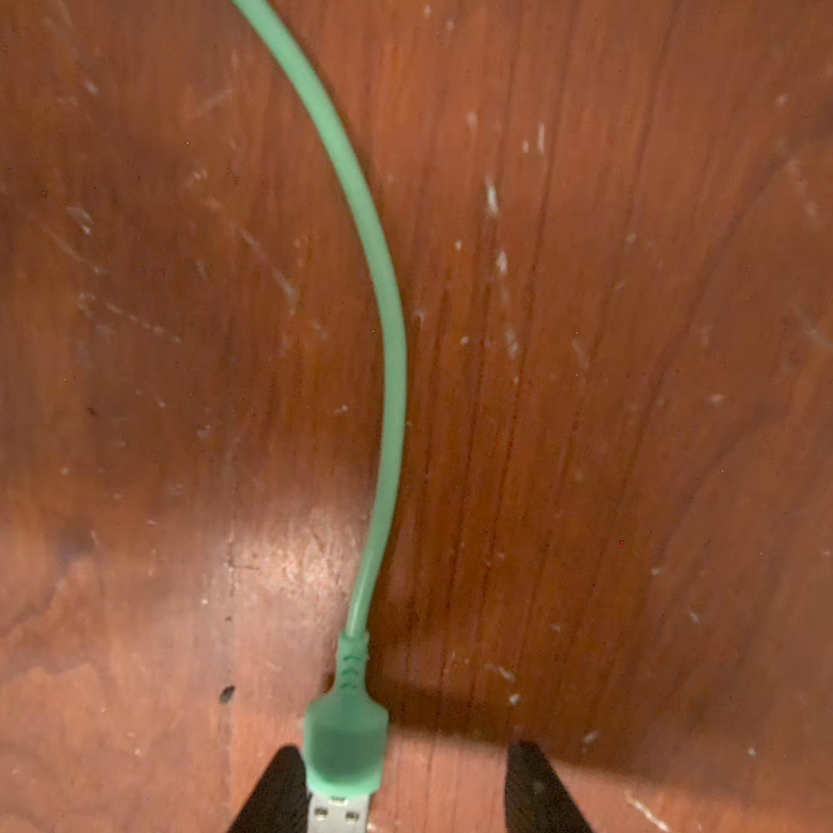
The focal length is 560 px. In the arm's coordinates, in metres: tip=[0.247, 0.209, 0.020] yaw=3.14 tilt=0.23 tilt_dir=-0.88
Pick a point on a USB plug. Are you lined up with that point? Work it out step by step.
USB plug: pixel (344, 753)
Where the gripper would land: (408, 723)
Error right in the image ≈ -0.010 m
Error up in the image ≈ 0.000 m
Image right, in the arm's axes = (cos(yaw), sin(yaw)) = (cos(3.14), sin(3.14)) = (-1.000, 0.002)
Image up, in the arm's axes = (-sin(yaw), cos(yaw)) = (-0.002, -1.000)
Move = error right × image right + error up × image up = -0.010 × (-1.000, 0.002) + 0.000 × (-0.002, -1.000) = (0.010, 0.000) m
New position = tip + move = (0.247, 0.209) + (0.010, 0.000) = (0.257, 0.209) m
Length of the move = √(0.010² + 0.000²) = 0.010 m
Lined up (within 0.02 m)? 0.010 < 0.02, so yes
